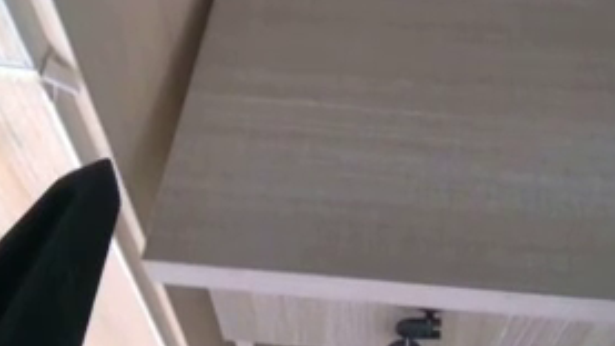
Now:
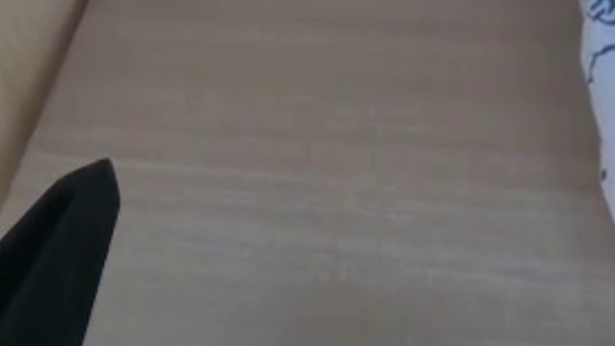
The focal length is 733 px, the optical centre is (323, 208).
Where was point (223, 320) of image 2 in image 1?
[396, 243]
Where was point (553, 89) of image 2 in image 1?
out of view
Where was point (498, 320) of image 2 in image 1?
out of view
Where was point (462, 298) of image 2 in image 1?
out of view
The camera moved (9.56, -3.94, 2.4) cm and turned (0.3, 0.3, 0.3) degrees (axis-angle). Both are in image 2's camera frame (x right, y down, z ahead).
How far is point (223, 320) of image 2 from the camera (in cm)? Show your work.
Same point in image 1: (396, 243)
Lens distortion: small
Corrected for the turn = (396, 243) rotated by (-0.3, -0.3, -0.3) degrees = (392, 246)
Parallax in x = 392 - 223 = 169 px
Pixels from centre = 392 - 323 = 69 px
Depth = (focal length × move right - pixels from centre × move ahead) / parallax = (733 × 9.56 - 69 × 2.4) / 169 = (7007.48 - 165.6) / 169 = 6841.88 / 169 = 40.5 cm
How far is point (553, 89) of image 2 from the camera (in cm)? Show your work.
Same point in image 1: out of view, so can't triangulate
Depth ≈ 49.9 cm
